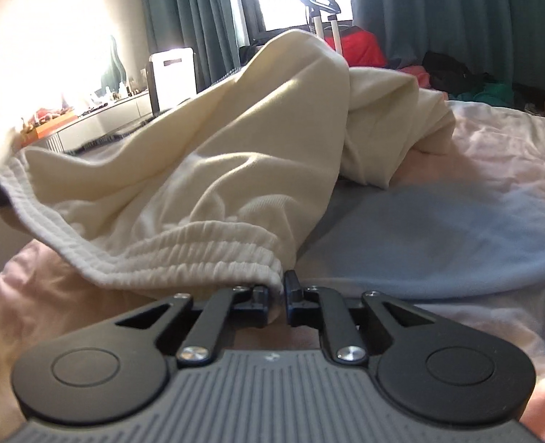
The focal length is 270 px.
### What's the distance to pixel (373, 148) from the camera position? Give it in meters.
Close to 0.262m.

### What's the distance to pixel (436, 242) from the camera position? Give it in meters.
Close to 0.195m.

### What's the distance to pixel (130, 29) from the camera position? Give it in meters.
Close to 1.391m.

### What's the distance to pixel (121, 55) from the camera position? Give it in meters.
Close to 1.402m.

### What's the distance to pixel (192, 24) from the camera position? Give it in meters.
Close to 1.451m.

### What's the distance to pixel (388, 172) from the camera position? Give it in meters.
Close to 0.263m.

